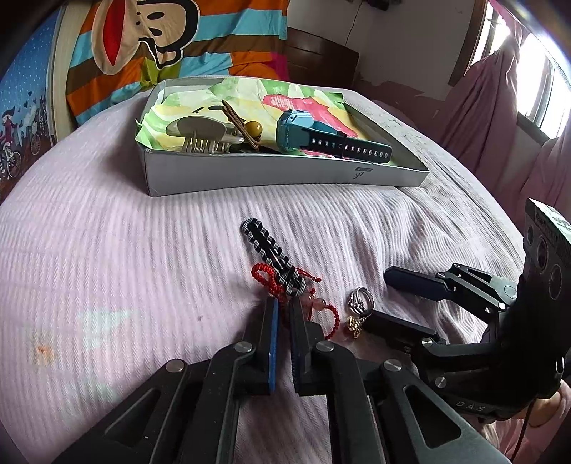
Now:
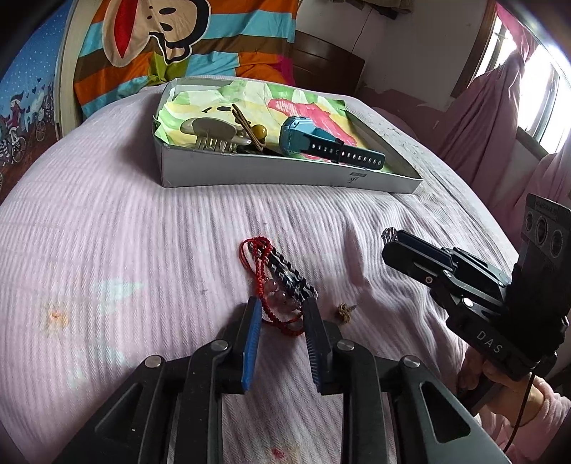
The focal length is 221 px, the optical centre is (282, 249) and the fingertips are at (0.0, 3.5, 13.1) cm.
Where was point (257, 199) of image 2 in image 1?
[253, 205]
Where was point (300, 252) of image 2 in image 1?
[303, 263]
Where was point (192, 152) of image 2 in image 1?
[178, 155]
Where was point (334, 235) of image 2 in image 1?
[341, 241]
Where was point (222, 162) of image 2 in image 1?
[213, 164]
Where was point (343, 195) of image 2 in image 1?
[348, 193]
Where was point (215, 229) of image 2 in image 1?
[208, 242]
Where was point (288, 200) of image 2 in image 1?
[288, 203]
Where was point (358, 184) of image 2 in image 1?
[363, 179]
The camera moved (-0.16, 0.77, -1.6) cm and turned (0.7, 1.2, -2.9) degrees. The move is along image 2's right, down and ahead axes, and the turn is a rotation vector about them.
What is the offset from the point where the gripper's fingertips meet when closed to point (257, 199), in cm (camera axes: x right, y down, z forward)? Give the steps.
Same point in image 1: (253, 205)
Lens distortion: small
Corrected for the turn = (253, 205) rotated by (-0.7, -1.2, 2.9) degrees = (251, 206)
Disparity in y = 206 - 199 = 7 px, too small to triangulate
Estimated depth: about 16.6 cm
Right of the camera = (x - centre x) * depth / focal length = (257 - 282) * 16.6 / 221 = -1.9 cm
Down from the camera = (y - centre y) * depth / focal length = (199 - 249) * 16.6 / 221 = -3.8 cm
Offset = (right, down, depth) - fingertips = (-1.9, -3.8, 16.6) - (0.0, 3.5, 13.1) = (-1.9, -7.3, 3.5) cm
Is that point where the fingertips would close? no
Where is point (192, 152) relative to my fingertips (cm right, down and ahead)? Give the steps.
Same point in image 1: (178, 155)
Lens distortion: too large to triangulate
Estimated depth: about 13.0 cm
Right of the camera: about -6.1 cm
Down from the camera: about -6.6 cm
Offset = (right, down, depth) - fingertips = (-6.1, -6.6, 13.0) - (0.0, 3.5, 13.1) = (-6.1, -10.1, -0.1) cm
Is that point where the fingertips would close? no
